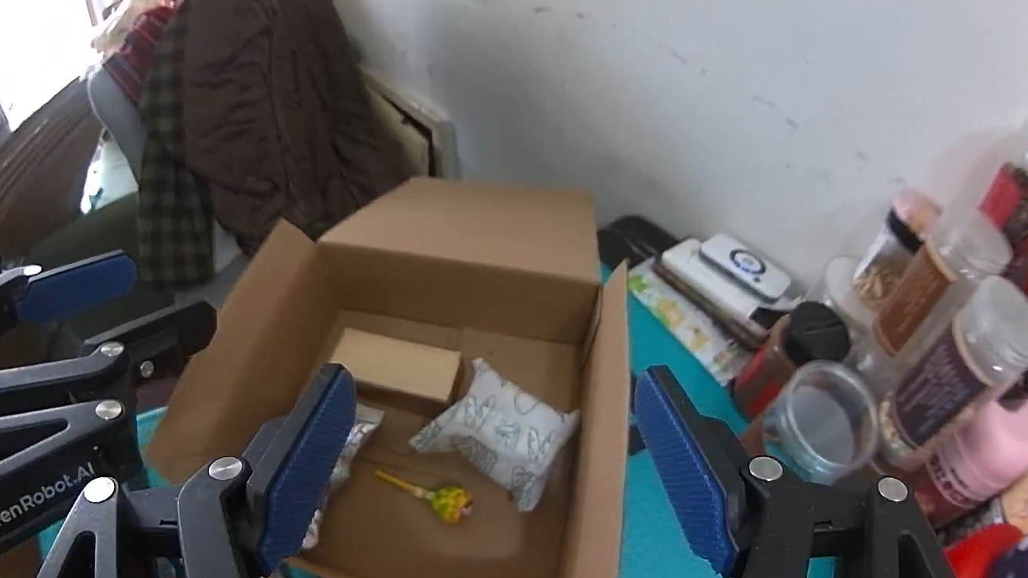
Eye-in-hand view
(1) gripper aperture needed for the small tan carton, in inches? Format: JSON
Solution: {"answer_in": 2}
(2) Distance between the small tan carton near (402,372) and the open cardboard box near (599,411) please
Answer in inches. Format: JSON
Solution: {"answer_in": 6}
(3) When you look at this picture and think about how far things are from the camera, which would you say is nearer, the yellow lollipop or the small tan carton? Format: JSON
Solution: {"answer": "yellow lollipop"}
